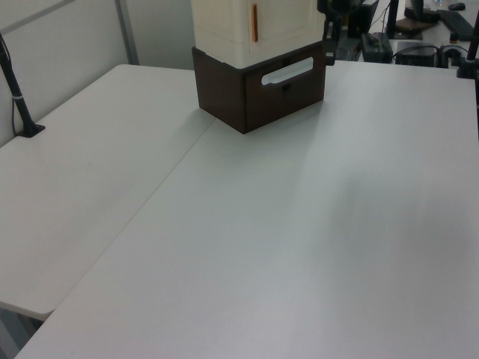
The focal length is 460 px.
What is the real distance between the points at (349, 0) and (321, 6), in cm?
5.8
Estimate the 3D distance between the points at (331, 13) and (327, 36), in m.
0.047
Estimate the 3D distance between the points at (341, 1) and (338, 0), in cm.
0.7
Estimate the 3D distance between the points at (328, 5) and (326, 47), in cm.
9.6
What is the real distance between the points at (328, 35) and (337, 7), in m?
0.059
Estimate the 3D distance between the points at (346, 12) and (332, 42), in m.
0.066
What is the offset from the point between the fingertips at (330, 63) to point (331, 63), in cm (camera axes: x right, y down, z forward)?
0.1, 0.5, -1.3
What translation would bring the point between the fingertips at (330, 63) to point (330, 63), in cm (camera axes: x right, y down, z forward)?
-0.3, 0.4, -1.4
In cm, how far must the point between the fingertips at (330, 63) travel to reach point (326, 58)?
1.8
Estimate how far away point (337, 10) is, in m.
0.961
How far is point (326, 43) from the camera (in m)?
0.999
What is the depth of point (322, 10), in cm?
97.7
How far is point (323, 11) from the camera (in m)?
0.975
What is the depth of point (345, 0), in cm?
95.2
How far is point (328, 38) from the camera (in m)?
0.979
